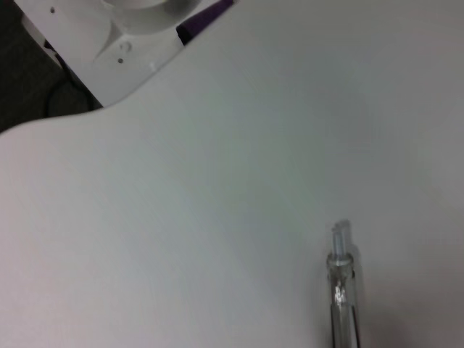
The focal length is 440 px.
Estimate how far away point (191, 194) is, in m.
0.198
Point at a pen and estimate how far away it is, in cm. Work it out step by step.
Pixel: (345, 283)
Opposite edges: (330, 285), (353, 283)
Span in pixels = √((353 − 330)² + (285 − 283)²) = 23 px
Actual span ≈ 1.0 cm
Distance from the camera = focal length × actual span / span in pixels = 440 × 1.0 / 23 = 19.1 cm
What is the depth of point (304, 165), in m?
0.197
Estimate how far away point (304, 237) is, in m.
0.196
